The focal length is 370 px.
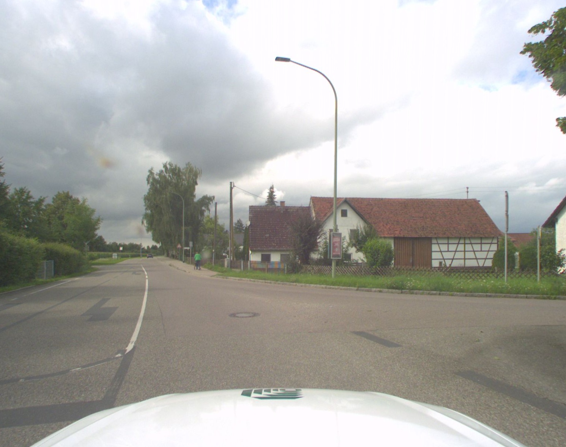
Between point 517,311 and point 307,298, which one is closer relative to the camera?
point 517,311

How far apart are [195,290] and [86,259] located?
25672 millimetres

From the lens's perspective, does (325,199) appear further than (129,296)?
Yes

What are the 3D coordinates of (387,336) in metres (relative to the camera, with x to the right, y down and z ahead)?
(1.86, 2.02, 6.63)

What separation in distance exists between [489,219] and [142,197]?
54.9m

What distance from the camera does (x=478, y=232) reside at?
41.9 metres

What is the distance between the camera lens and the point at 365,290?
14390 mm

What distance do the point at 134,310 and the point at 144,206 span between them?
64.8 m

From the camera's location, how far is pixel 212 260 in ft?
125

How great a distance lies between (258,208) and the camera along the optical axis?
43.5 m

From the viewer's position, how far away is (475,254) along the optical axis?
41928 mm

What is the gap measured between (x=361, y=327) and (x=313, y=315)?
1514 mm

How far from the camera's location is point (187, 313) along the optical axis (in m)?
9.16

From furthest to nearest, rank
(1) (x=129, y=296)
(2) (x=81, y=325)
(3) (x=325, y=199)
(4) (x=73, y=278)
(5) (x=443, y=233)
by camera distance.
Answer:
(3) (x=325, y=199), (5) (x=443, y=233), (4) (x=73, y=278), (1) (x=129, y=296), (2) (x=81, y=325)

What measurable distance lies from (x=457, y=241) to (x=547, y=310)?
114 ft

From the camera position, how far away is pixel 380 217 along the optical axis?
140 ft

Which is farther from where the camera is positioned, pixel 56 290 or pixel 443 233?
pixel 443 233

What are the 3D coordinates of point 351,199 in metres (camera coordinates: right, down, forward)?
(8.09, -2.75, 44.79)

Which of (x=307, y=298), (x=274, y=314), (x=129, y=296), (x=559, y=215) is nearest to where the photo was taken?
(x=274, y=314)

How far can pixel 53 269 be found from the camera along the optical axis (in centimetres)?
2581

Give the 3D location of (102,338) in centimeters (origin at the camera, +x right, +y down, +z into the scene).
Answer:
(-335, 210, 652)

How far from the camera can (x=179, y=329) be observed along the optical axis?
7.18 meters

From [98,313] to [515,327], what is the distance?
966 centimetres
